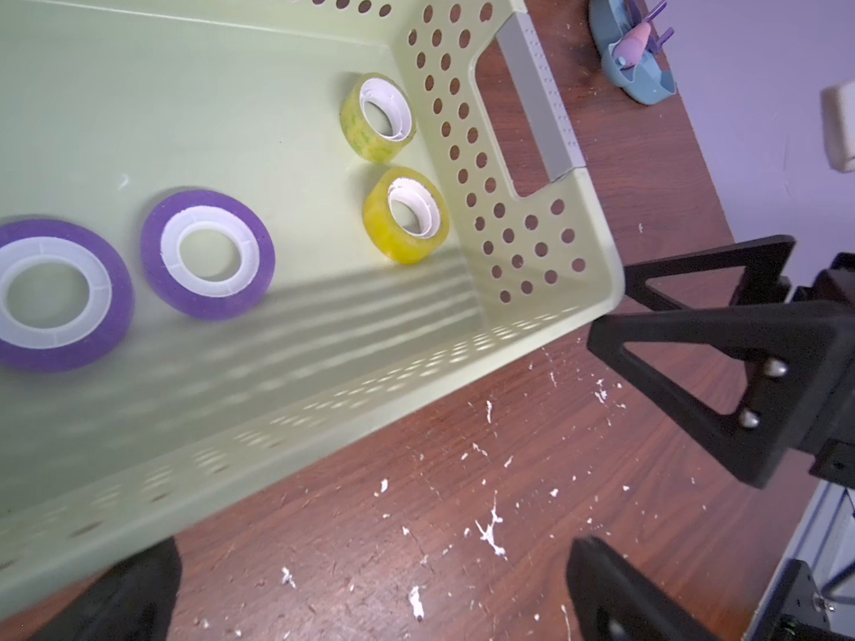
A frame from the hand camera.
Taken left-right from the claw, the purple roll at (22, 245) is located 13 cm left.
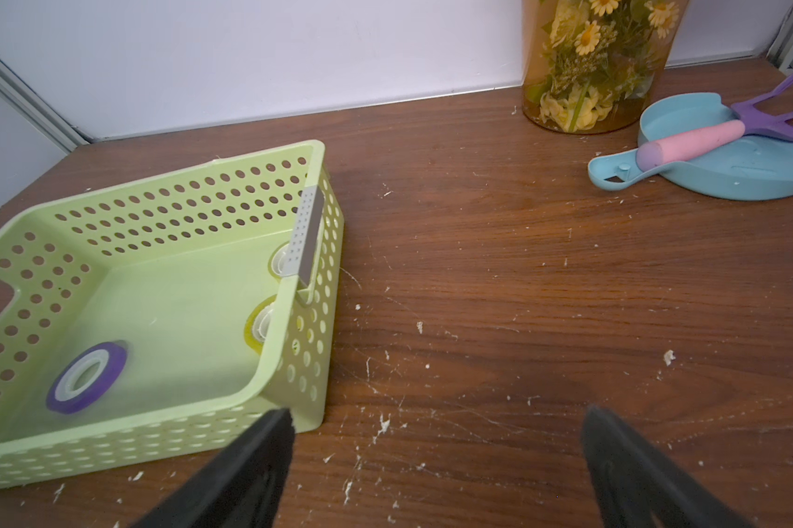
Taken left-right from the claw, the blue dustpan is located 26 cm right.
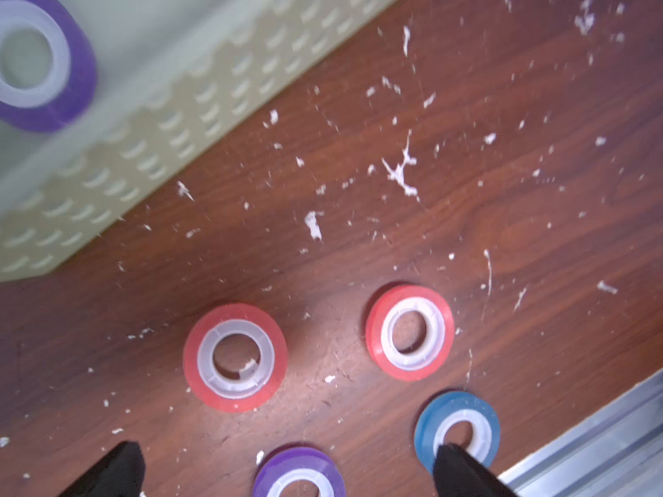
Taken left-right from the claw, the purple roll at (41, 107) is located 11 cm left.
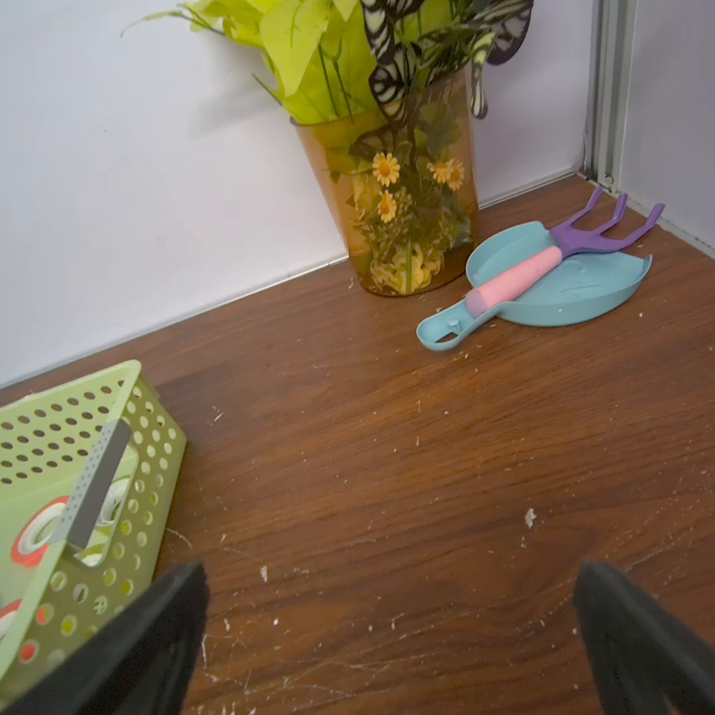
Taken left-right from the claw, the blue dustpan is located 18 cm right.
